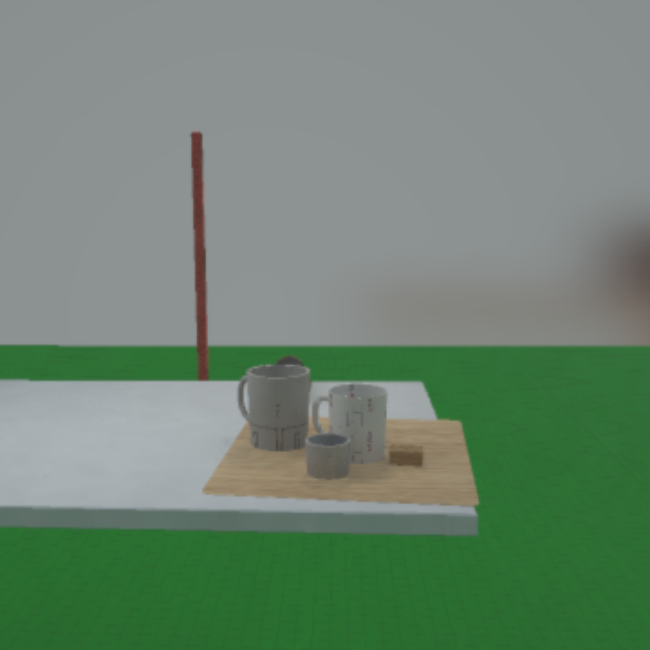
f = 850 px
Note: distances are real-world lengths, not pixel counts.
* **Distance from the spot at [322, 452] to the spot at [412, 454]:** 141 mm
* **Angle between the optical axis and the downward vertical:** 81 degrees
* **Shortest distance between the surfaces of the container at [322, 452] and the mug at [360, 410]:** 17 mm
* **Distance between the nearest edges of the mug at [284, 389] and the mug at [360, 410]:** 10 mm
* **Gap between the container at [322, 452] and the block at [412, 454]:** 62 mm
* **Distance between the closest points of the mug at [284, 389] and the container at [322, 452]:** 79 mm
